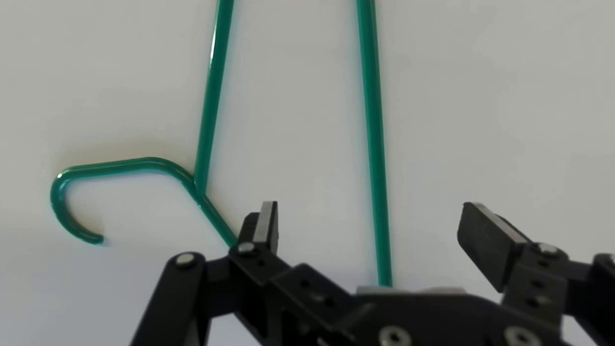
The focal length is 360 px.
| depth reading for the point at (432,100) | 0.200m. |
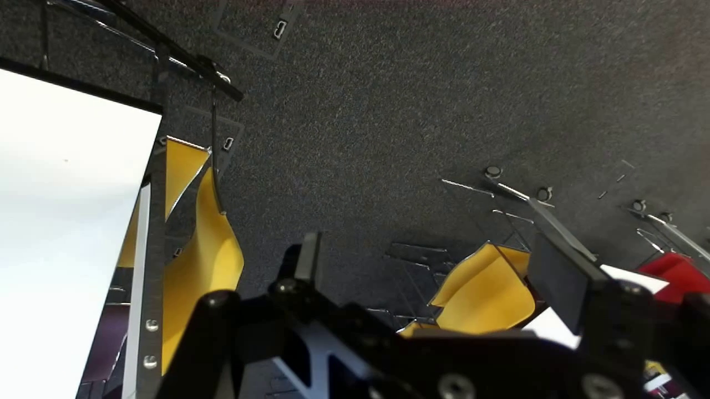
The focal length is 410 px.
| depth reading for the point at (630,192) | 2.709m. |
